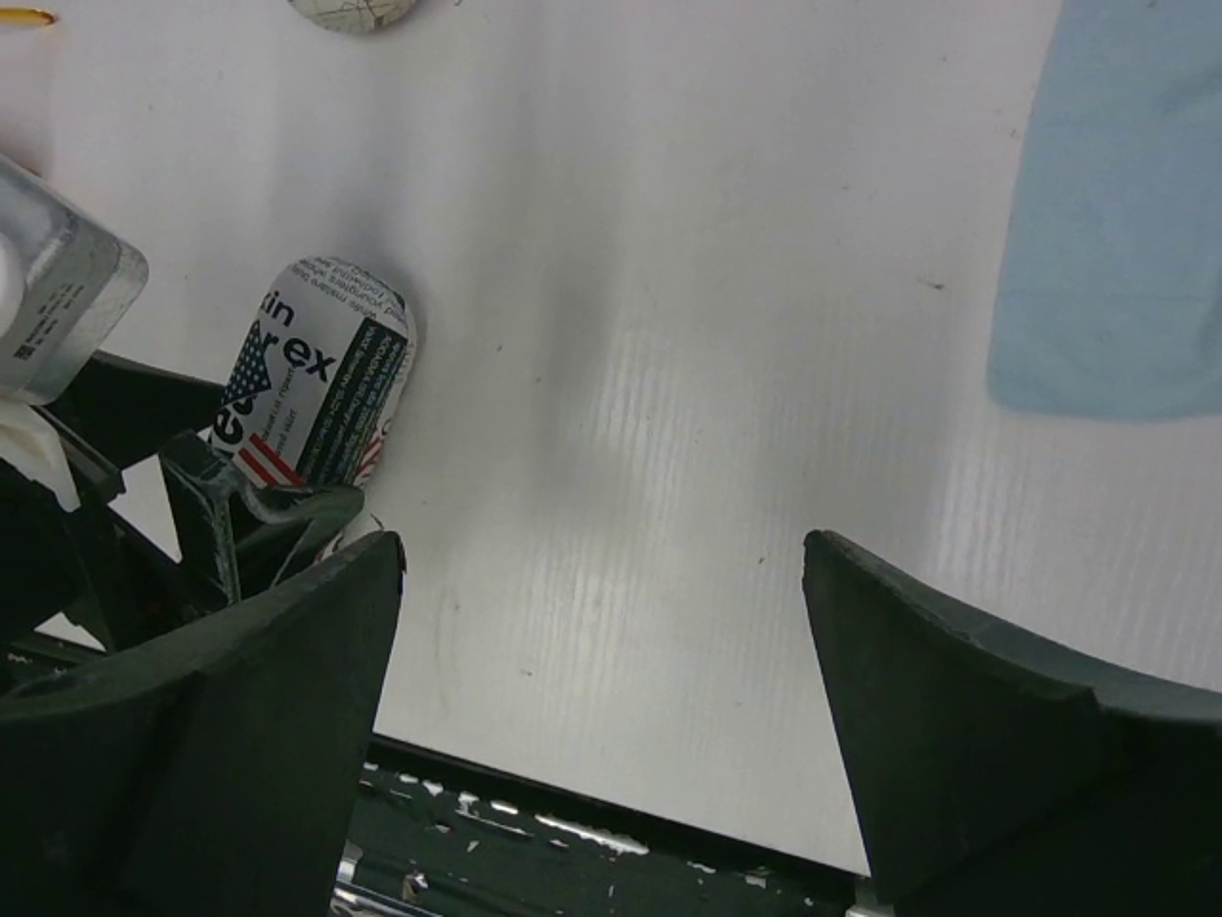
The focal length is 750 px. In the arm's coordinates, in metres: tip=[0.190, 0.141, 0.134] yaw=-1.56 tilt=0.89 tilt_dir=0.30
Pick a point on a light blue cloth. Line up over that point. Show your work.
Light blue cloth: at (1110, 297)
Going straight down, the gripper lands at: (723, 489)
Gap right in the image ≈ 0.120 m
Gap up in the image ≈ 0.063 m
Image right, in the arm's axes = (cos(yaw), sin(yaw)) = (cos(-1.56), sin(-1.56)) = (0.011, -1.000)
Image up, in the arm's axes = (-sin(yaw), cos(yaw)) = (1.000, 0.011)
Move = gap right * image right + gap up * image up = 0.120 * (0.011, -1.000) + 0.063 * (1.000, 0.011) = (0.064, -0.119) m
Target = tip + move = (0.190, 0.141) + (0.064, -0.119) = (0.254, 0.022) m
Length of the move = sqrt(0.064^2 + (-0.119)^2) = 0.135 m
Lined up before moving (within 0.02 m)? 0.135 >= 0.02, so no
